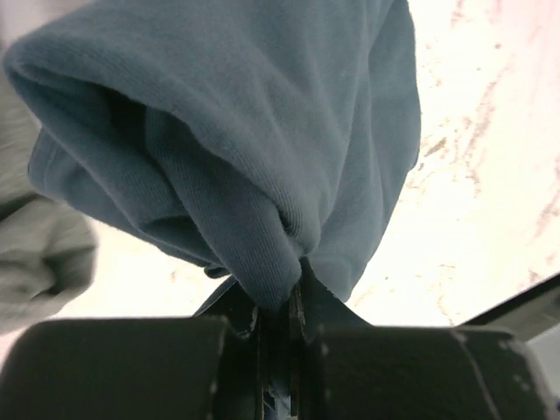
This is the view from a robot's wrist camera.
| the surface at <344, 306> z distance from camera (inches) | 3.4 |
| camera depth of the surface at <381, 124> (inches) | 8.6 |
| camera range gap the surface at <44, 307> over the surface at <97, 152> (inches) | 4.4 |
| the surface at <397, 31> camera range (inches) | 8.4 |
